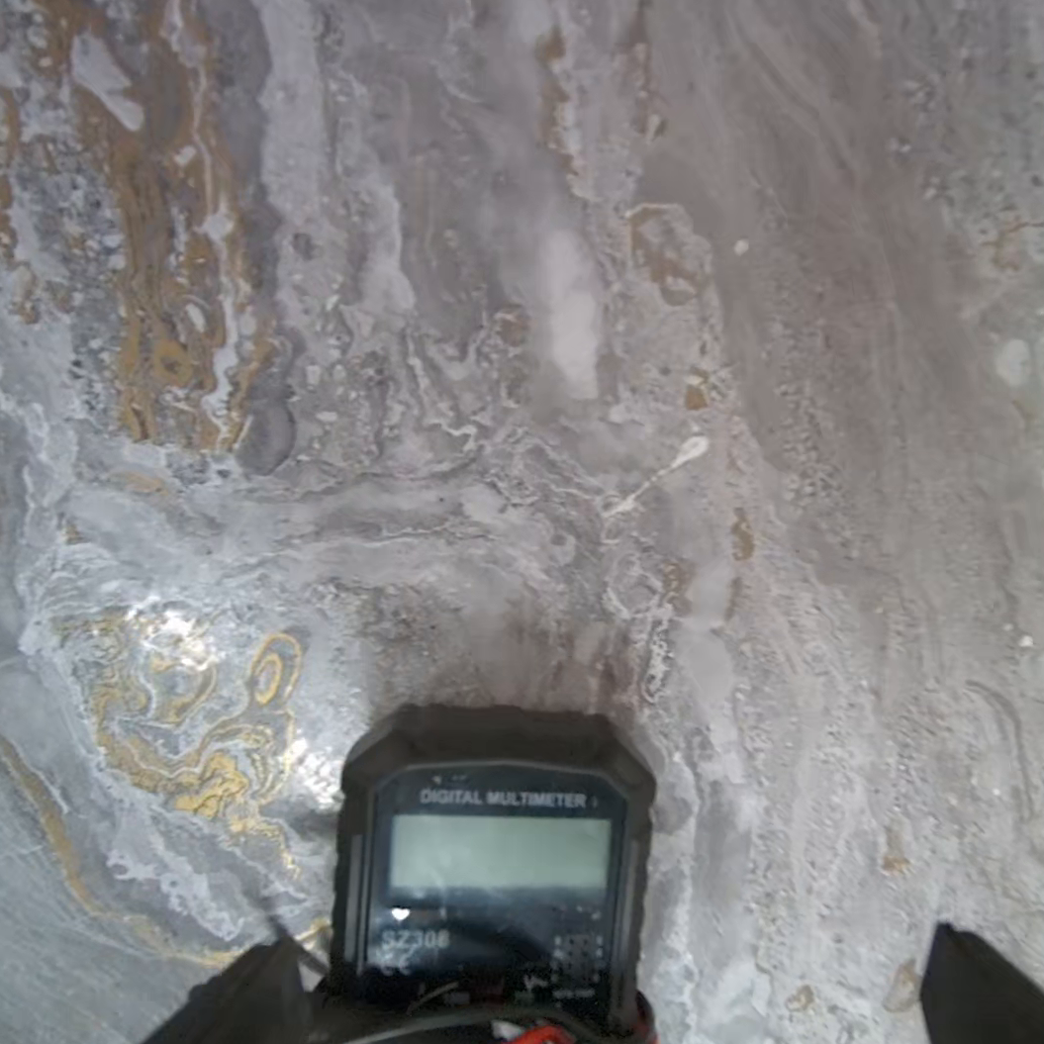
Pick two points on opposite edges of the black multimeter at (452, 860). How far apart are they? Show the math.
Real span ≈ 6.3 cm
Edge pixels: (339, 852), (646, 875)
Span in the image = sqrt((646 - 339)^2 + (875 - 852)^2) = 308 px
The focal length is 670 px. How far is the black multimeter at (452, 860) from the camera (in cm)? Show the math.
Distance = focal length * real span / span in the image = 670 * 6.3 / 308 = 13.7 cm
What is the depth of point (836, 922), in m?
0.187
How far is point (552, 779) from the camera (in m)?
0.137
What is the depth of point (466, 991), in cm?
13.9
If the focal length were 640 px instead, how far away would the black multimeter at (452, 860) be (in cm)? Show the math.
Distance = focal length * real span / span in the image = 640 * 6.3 / 308 = 13.1 cm
